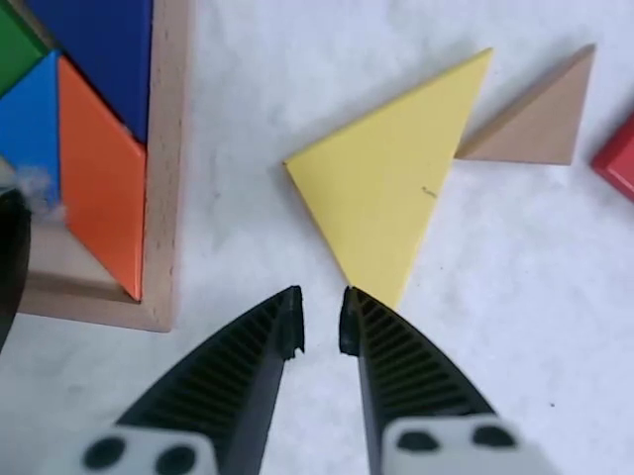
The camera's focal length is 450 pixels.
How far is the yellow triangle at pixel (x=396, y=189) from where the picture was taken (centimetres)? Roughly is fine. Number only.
14
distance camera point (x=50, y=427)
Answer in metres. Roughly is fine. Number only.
0.17
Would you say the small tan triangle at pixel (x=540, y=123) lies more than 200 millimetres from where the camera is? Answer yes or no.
no
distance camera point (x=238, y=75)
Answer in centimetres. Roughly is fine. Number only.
13
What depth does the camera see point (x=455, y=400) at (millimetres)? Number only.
85
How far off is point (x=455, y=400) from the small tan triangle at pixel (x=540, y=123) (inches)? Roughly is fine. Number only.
3
